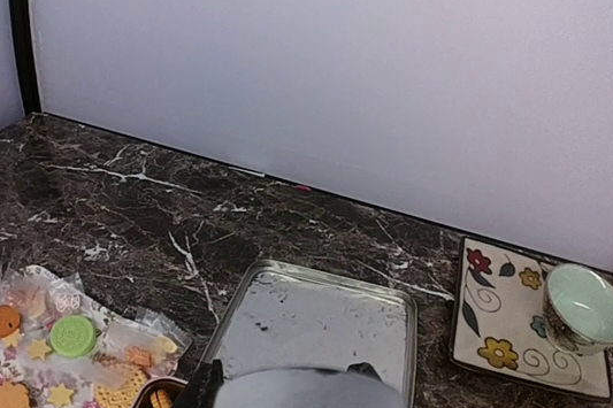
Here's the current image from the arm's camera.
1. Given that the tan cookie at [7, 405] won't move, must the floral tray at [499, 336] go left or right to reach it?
Left
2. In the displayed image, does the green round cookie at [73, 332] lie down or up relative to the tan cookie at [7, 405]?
Up
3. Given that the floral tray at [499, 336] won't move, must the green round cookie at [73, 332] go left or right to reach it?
Right
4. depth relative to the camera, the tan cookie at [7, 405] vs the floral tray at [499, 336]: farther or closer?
Closer
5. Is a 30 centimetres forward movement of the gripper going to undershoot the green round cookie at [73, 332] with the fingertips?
No
